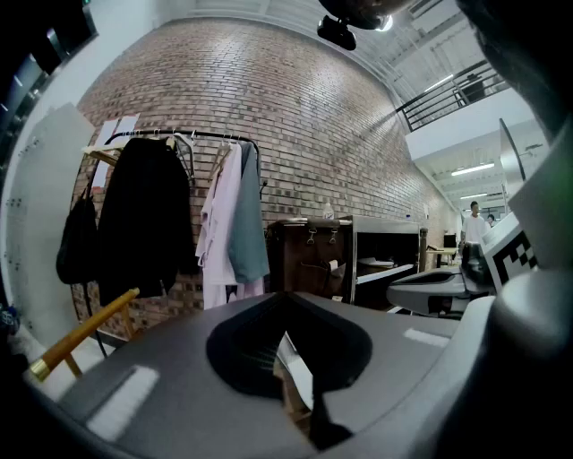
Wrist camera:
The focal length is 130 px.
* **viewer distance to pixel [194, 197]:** 74 cm.
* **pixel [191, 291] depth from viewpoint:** 70 cm.
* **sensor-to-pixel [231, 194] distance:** 41 cm.
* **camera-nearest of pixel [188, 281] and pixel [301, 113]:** Pixel [188, 281].
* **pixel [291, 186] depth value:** 99 cm.
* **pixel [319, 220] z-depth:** 52 cm.
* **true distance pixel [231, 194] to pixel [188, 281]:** 69 cm.
